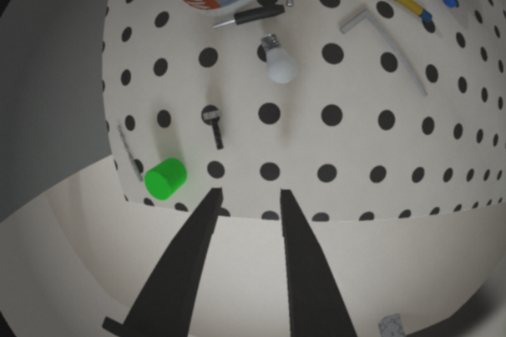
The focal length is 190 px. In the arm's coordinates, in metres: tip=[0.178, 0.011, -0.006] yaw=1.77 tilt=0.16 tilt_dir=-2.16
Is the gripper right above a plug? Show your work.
Plug: at (253, 15)
Going straight down, the gripper lands at: (257, 178)
Gap right in the picture ≈ -0.003 m
Gap up in the picture ≈ 0.127 m
Picture right, in the arm's axes = (cos(yaw), sin(yaw)) = (cos(1.77), sin(1.77)) = (-0.198, 0.980)
Picture up, in the arm's axes = (-sin(yaw), cos(yaw)) = (-0.980, -0.198)
Move = gap right × picture right + gap up × picture up = -0.003 × (-0.198, 0.980) + 0.127 × (-0.980, -0.198) = (-0.124, -0.028) m
Goal = tip + move = (0.178, 0.011) + (-0.124, -0.028) = (0.054, -0.017) m
Length of the move = √((-0.124)² + (-0.028)²) = 0.127 m
Lined up (within 0.02 m)? 0.127 ≥ 0.02, so no
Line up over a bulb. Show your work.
Bulb: at (278, 60)
Going straight down, the gripper lands at: (257, 178)
Gap right in the picture ≈ 0.016 m
Gap up in the picture ≈ 0.090 m
Picture right, in the arm's axes = (cos(yaw), sin(yaw)) = (cos(1.77), sin(1.77)) = (-0.198, 0.980)
Picture up, in the arm's axes = (-sin(yaw), cos(yaw)) = (-0.980, -0.198)
Move = gap right × picture right + gap up × picture up = 0.016 × (-0.198, 0.980) + 0.090 × (-0.980, -0.198) = (-0.091, -0.002) m
Goal = tip + move = (0.178, 0.011) + (-0.091, -0.002) = (0.087, 0.009) m
Length of the move = √((-0.091)² + (-0.002)²) = 0.091 m
Lined up before moving (within 0.02 m)? 0.091 ≥ 0.02, so no
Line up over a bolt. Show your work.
Bolt: at (215, 127)
Going straight down, the gripper lands at: (257, 178)
Gap right in the picture ≈ -0.029 m
Gap up in the picture ≈ 0.044 m
Picture right, in the arm's axes = (cos(yaw), sin(yaw)) = (cos(1.77), sin(1.77)) = (-0.198, 0.980)
Picture up, in the arm's axes = (-sin(yaw), cos(yaw)) = (-0.980, -0.198)
Move = gap right × picture right + gap up × picture up = -0.029 × (-0.198, 0.980) + 0.044 × (-0.980, -0.198) = (-0.037, -0.037) m
Goal = tip + move = (0.178, 0.011) + (-0.037, -0.037) = (0.141, -0.026) m
Length of the move = √((-0.037)² + (-0.037)²) = 0.052 m
Lined up before moving (within 0.02 m)? 0.052 ≥ 0.02, so no
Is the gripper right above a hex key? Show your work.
Hex key: at (388, 39)
Going straight down, the gripper lands at: (257, 178)
Gap right in the picture ≈ 0.098 m
Gap up in the picture ≈ 0.121 m
Picture right, in the arm's axes = (cos(yaw), sin(yaw)) = (cos(1.77), sin(1.77)) = (-0.198, 0.980)
Picture up, in the arm's axes = (-sin(yaw), cos(yaw)) = (-0.980, -0.198)
Move = gap right × picture right + gap up × picture up = 0.098 × (-0.198, 0.980) + 0.121 × (-0.980, -0.198) = (-0.138, 0.072) m
Goal = tip + move = (0.178, 0.011) + (-0.138, 0.072) = (0.040, 0.083) m
Length of the move = √((-0.138)² + 0.072²) = 0.156 m
Lined up (within 0.02 m)? 0.156 ≥ 0.02, so no
